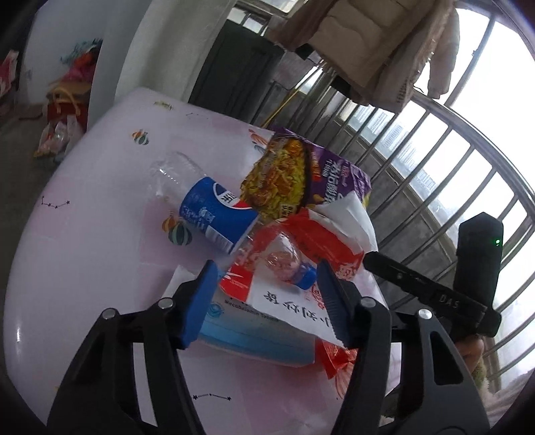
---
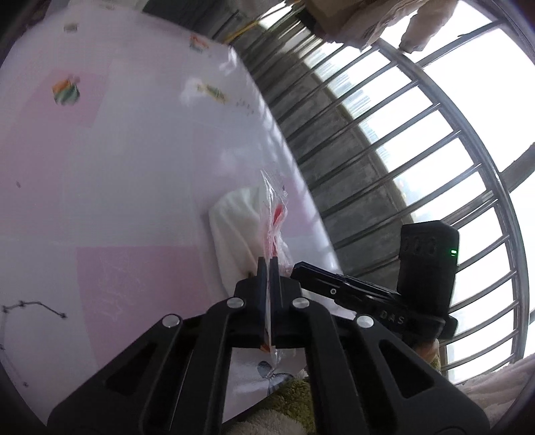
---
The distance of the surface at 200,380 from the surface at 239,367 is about 11.1 cm.
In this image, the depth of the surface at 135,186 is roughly 13.5 cm.
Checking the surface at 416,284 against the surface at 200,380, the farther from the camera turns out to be the surface at 416,284.
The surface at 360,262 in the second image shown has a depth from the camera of 81.8 cm.
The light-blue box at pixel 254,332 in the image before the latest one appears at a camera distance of 16.6 cm.
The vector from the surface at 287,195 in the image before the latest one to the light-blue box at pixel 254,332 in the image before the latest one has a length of 18.9 cm.
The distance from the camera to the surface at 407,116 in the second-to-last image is 81.1 cm.
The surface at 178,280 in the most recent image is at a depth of 13.0 cm.
